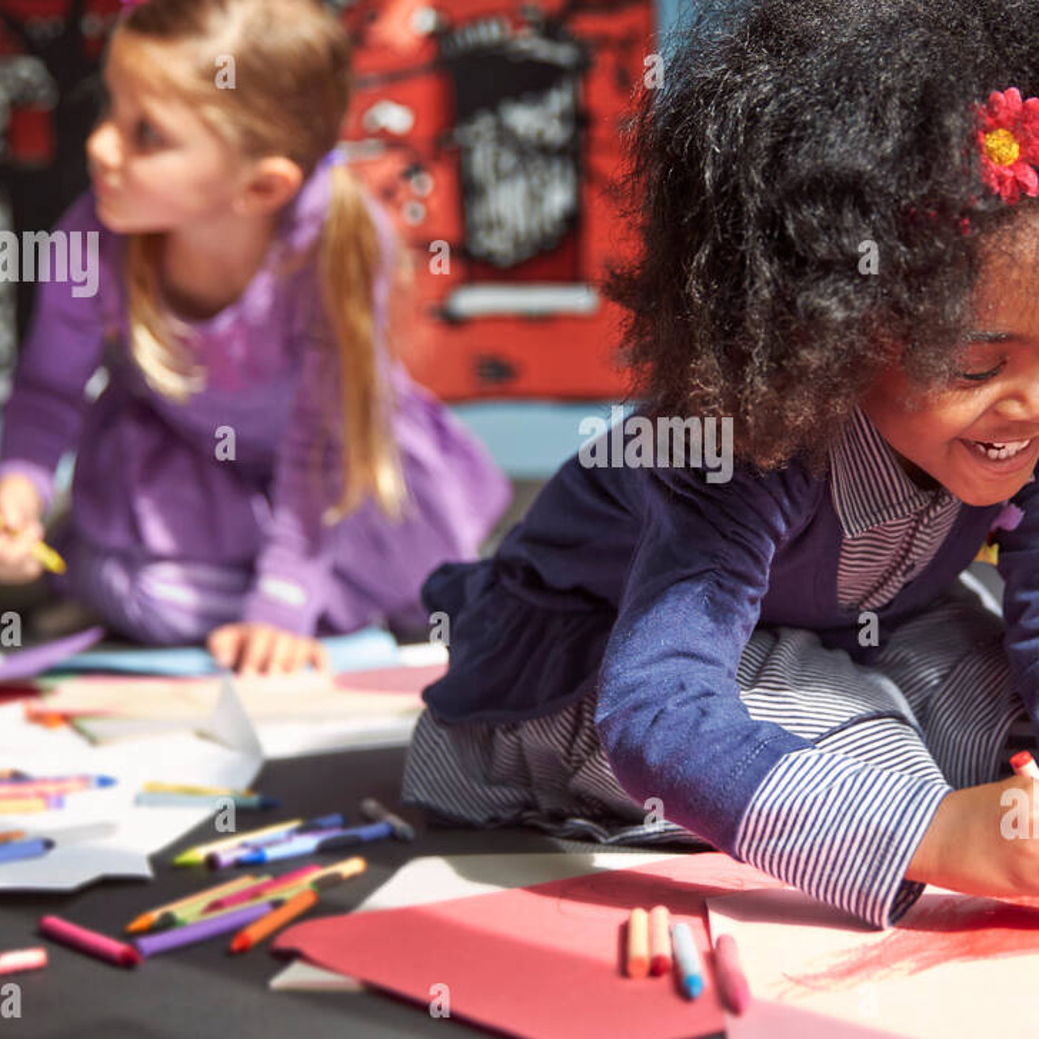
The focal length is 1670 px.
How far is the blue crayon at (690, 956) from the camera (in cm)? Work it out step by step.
Edges: (679, 920), (695, 1000)
Real span parallel to the image plane ~ 5.1 cm
Span in pixels = sqrt((695 - 679)**2 + (1000 - 920)**2) = 82 px
Distance = focal length * real span / span in pixels = 1670 * 5.1 / 82 = 103.9 cm
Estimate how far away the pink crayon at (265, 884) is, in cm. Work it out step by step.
Edges: (210, 904), (318, 873)
Real span parallel to the image plane ~ 8.1 cm
Span in pixels = sqrt((318 - 210)**2 + (904 - 873)**2) = 112 px
Distance = focal length * real span / span in pixels = 1670 * 8.1 / 112 = 120.8 cm
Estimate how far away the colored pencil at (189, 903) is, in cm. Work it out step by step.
Edges: (123, 931), (269, 877)
Real span parallel to the image plane ~ 11.0 cm
Span in pixels = sqrt((269 - 123)**2 + (931 - 877)**2) = 156 px
Distance = focal length * real span / span in pixels = 1670 * 11.0 / 156 = 117.8 cm
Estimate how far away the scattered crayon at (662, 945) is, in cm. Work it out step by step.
Edges: (660, 905), (662, 976)
Real span parallel to the image plane ~ 4.6 cm
Span in pixels = sqrt((662 - 660)**2 + (976 - 905)**2) = 71 px
Distance = focal length * real span / span in pixels = 1670 * 4.6 / 71 = 108.2 cm
